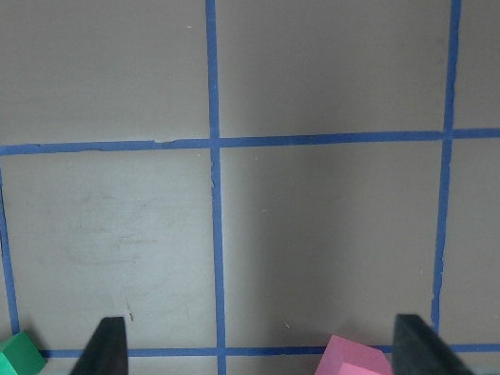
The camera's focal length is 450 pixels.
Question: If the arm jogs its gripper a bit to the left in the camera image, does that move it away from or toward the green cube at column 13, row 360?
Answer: Toward

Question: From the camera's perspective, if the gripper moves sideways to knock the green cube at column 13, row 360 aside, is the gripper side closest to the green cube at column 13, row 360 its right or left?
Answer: Left

